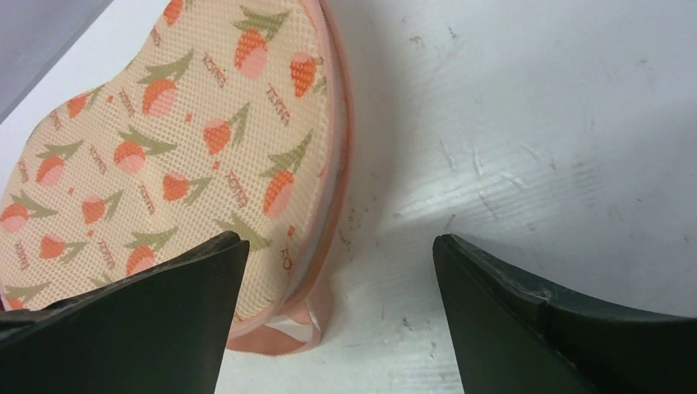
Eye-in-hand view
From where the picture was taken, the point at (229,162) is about 0.190 m away.
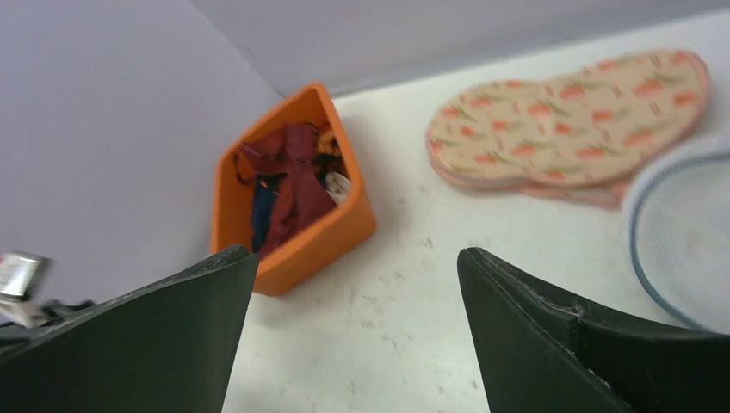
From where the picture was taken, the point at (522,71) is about 0.586 m away.
